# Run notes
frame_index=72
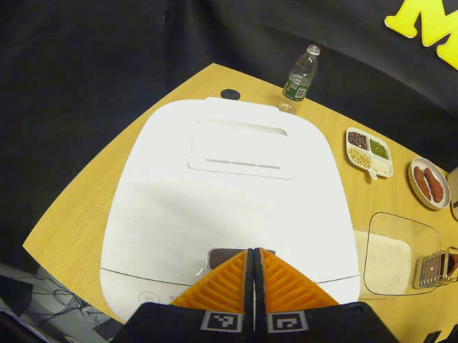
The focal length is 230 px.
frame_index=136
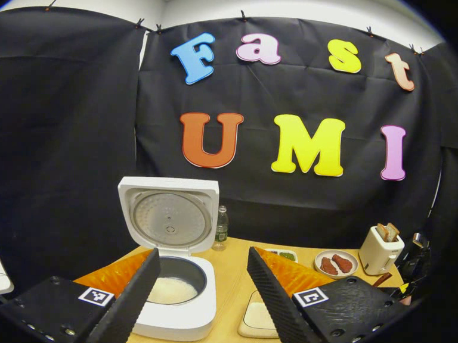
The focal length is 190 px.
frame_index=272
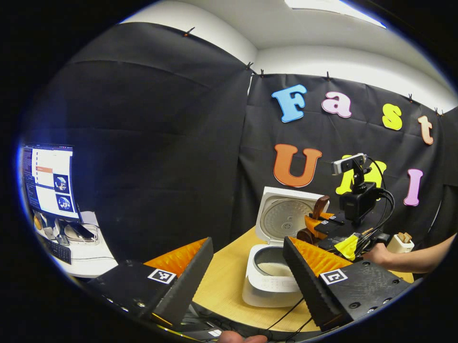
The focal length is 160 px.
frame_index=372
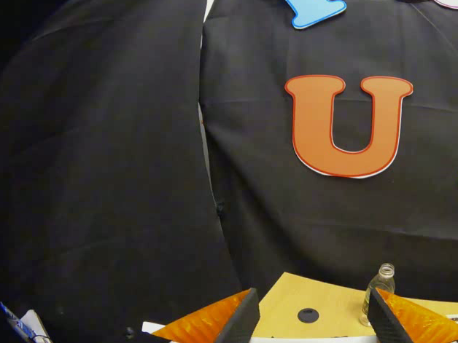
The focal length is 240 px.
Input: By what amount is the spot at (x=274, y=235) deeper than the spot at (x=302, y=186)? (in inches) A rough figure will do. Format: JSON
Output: {"estimate_in": 4}
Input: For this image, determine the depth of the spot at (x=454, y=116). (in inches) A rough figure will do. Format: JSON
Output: {"estimate_in": 13}
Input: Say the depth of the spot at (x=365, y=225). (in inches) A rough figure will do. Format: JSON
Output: {"estimate_in": 19}
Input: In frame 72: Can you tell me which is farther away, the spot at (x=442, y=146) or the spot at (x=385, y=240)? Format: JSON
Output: {"estimate": "spot at (x=442, y=146)"}
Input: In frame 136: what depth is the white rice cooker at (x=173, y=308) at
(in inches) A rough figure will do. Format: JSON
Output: {"estimate_in": 10}
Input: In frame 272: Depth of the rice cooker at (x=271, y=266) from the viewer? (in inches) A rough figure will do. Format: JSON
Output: {"estimate_in": 17}
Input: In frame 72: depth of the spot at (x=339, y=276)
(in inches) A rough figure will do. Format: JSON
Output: {"estimate_in": 6}
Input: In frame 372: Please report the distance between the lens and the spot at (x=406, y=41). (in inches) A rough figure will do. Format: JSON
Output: {"estimate_in": 14}
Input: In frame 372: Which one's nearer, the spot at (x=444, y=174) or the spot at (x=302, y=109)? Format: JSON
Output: {"estimate": "spot at (x=444, y=174)"}
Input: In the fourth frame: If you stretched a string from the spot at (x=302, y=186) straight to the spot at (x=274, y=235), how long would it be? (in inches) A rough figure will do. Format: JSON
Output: {"estimate_in": 8}
